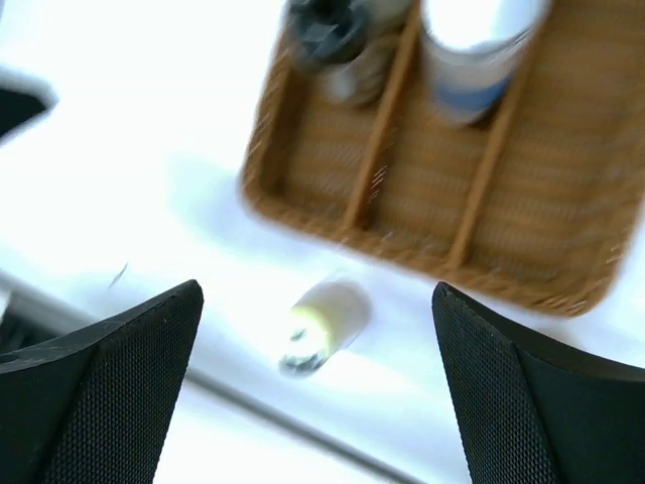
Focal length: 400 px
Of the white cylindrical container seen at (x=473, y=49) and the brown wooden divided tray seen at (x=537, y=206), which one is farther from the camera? brown wooden divided tray
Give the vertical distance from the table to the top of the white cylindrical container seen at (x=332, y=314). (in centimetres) 10.6
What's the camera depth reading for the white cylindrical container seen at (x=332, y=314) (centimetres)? 29.3
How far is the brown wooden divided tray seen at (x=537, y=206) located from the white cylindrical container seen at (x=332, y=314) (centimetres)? 19.1
